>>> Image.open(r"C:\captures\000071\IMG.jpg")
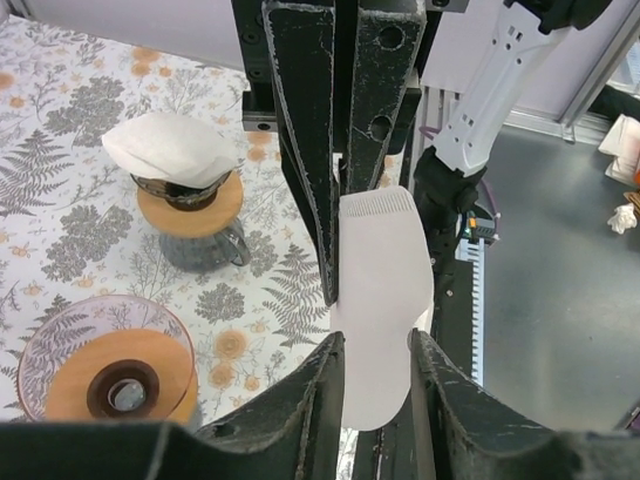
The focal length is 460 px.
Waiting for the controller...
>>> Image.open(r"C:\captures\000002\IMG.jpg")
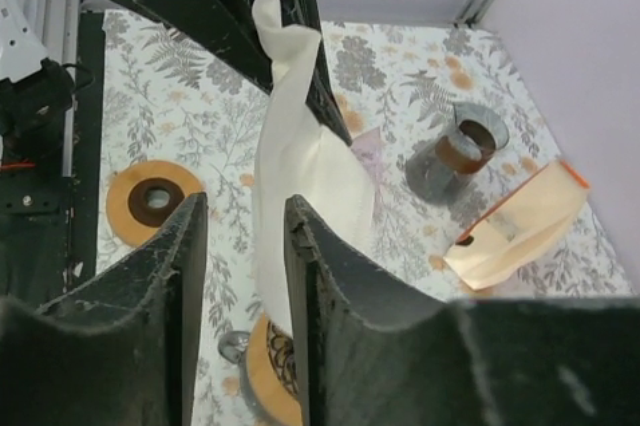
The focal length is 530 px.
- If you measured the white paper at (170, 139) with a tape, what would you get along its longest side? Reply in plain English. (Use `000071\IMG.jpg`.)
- Along its longest axis, the white paper at (170, 139) measures 13.2cm.
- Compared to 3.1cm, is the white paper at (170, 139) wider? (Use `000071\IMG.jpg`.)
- Yes
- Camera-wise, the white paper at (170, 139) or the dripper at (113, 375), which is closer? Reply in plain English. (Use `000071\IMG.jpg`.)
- Comparing the white paper at (170, 139) with the dripper at (113, 375), the nearer to the camera is the dripper.
